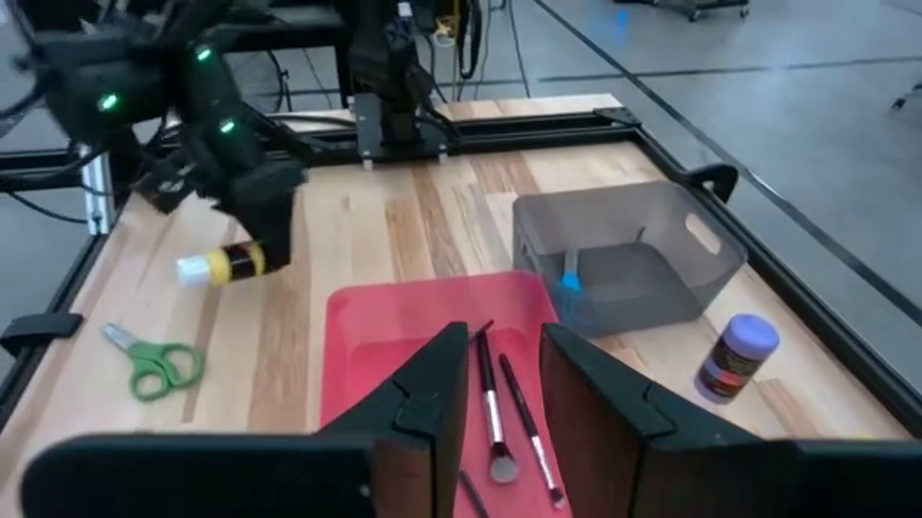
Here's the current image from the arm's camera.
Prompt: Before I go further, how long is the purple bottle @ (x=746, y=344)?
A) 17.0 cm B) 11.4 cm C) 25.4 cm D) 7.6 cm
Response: D

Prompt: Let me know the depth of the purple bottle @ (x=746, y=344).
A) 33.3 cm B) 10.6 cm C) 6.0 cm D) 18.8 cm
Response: A

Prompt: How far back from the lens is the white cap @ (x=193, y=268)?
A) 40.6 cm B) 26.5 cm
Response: A

